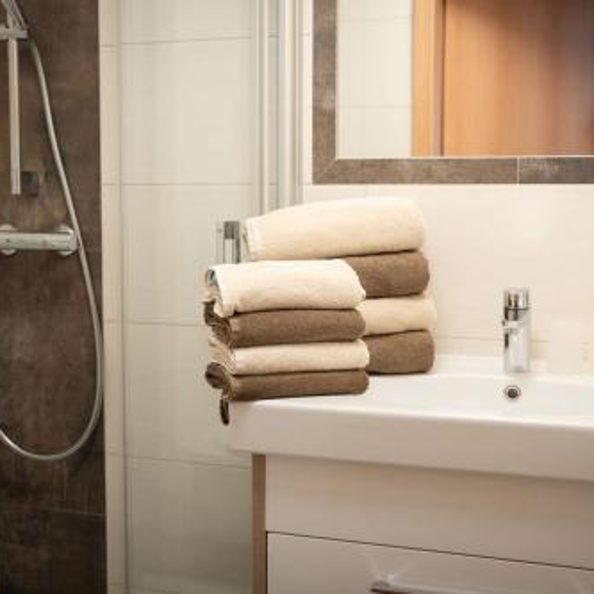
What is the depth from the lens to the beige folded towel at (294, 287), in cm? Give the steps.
Edges: (206, 292), (361, 282)
Physical span parallel to the image plane ≈ 24.1 cm
Span in the image = √((361 - 206)² + (292 - 282)²) = 155 px
Focal length ≈ 740 px
Depth = focal length × physical span / span in the image = 740 × 24.1 / 155 = 115.1 cm
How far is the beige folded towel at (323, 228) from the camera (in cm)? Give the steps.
Edges: (244, 237), (423, 220)
Physical span parallel to the image plane ≈ 32.4 cm
Span in the image = √((423 - 244)² + (237 - 220)²) = 180 px
Depth = focal length × physical span / span in the image = 740 × 32.4 / 180 = 133.2 cm
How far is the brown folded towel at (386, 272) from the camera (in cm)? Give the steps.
Edges: (351, 267), (428, 260)
Physical span parallel to the image plane ≈ 13.9 cm
Span in the image = √((428 - 351)² + (267 - 260)²) = 77 px
Depth = focal length × physical span / span in the image = 740 × 13.9 / 77 = 133.6 cm
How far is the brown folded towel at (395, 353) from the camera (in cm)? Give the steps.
Edges: (369, 356), (435, 351)
Physical span parallel to the image plane ≈ 12.0 cm
Span in the image = √((435 - 369)² + (356 - 351)²) = 66 px
Depth = focal length × physical span / span in the image = 740 × 12.0 / 66 = 134.5 cm
